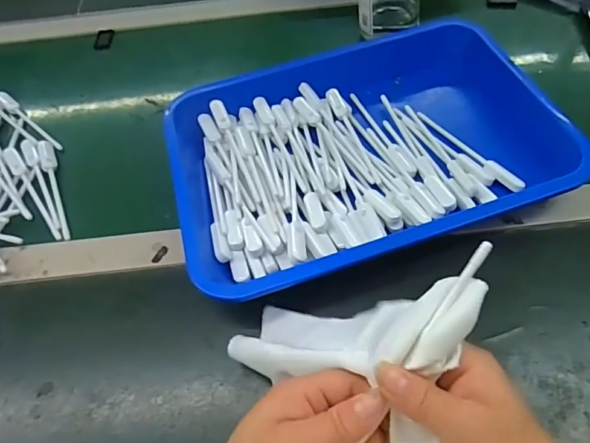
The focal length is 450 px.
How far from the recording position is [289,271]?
1.187ft

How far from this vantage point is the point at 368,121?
49.0cm

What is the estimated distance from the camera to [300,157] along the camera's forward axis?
18.02 inches

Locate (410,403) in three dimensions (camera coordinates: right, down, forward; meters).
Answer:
(0.061, 0.095, 0.227)

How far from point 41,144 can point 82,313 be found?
0.231 meters

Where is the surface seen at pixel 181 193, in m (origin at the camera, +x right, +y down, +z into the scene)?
(-0.099, -0.025, 0.415)

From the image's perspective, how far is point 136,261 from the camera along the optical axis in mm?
434

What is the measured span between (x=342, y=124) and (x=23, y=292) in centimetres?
34.1

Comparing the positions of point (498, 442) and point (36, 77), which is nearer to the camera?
point (498, 442)

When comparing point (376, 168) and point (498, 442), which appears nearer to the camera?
point (498, 442)

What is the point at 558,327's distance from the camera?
0.339 meters

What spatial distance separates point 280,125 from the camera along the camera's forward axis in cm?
48.4

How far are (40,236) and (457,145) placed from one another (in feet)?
1.397

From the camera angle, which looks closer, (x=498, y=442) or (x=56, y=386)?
(x=498, y=442)

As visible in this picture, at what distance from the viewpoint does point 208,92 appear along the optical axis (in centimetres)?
49.6

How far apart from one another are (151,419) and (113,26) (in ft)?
1.785

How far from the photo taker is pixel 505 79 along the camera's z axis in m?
0.450

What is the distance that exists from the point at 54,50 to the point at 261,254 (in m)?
0.471

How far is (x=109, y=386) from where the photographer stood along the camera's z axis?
37.4 cm

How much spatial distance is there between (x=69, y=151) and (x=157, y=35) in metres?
0.217

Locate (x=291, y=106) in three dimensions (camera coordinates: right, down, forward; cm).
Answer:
(-0.2, -12.7, 50.0)

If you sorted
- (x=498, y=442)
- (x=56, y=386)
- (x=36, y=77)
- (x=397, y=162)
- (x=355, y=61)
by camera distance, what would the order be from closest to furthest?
(x=498, y=442) < (x=56, y=386) < (x=397, y=162) < (x=355, y=61) < (x=36, y=77)

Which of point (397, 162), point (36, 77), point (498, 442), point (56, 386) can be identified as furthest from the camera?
point (36, 77)
